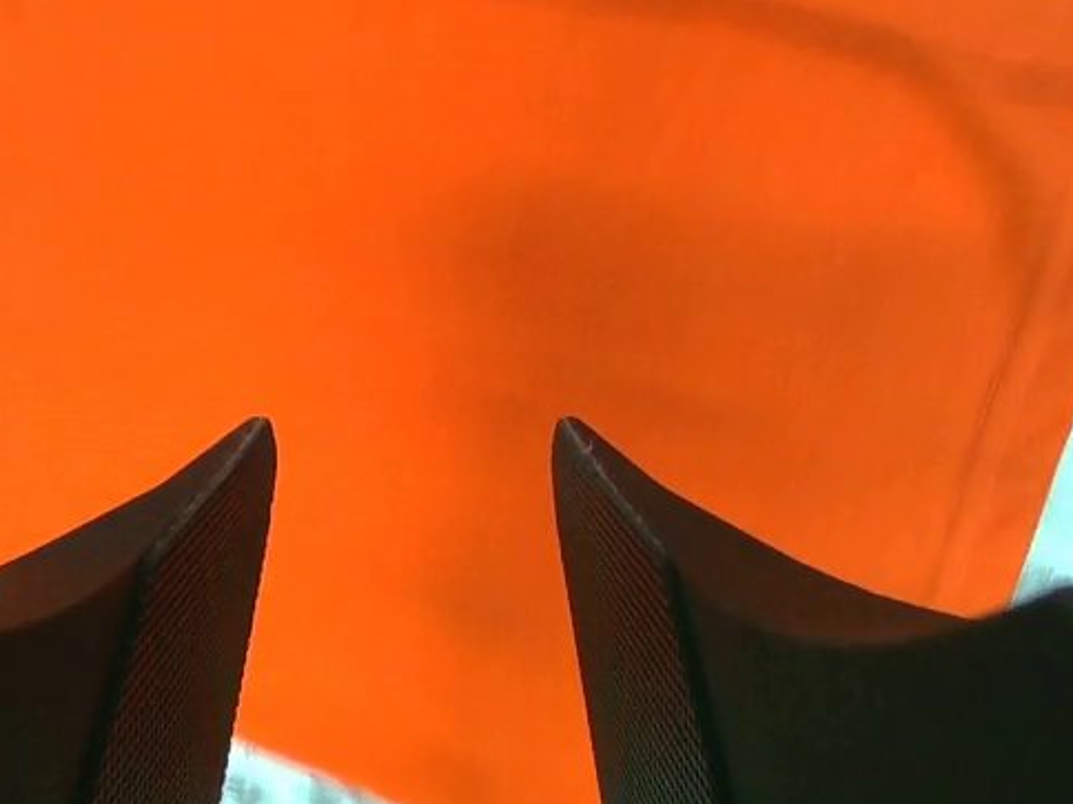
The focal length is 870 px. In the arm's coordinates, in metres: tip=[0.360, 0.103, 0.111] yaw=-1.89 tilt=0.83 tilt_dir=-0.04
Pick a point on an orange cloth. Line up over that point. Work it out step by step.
Orange cloth: pixel (406, 122)
Where the gripper would land: (520, 366)
Offset right in the picture ≈ -0.032 m
Offset up in the picture ≈ 0.068 m
Picture right, in the arm's axes = (cos(yaw), sin(yaw)) = (cos(-1.89), sin(-1.89)) = (-0.314, -0.949)
Picture up, in the arm's axes = (-sin(yaw), cos(yaw)) = (0.949, -0.314)
Move = offset right × picture right + offset up × picture up = -0.032 × (-0.314, -0.949) + 0.068 × (0.949, -0.314) = (0.075, 0.009) m
Goal = tip + move = (0.360, 0.103) + (0.075, 0.009) = (0.435, 0.112) m
Distance to move = √(0.075² + 0.009²) = 0.076 m
Lined up already (within 0.02 m)? 0.076 ≥ 0.02, so no
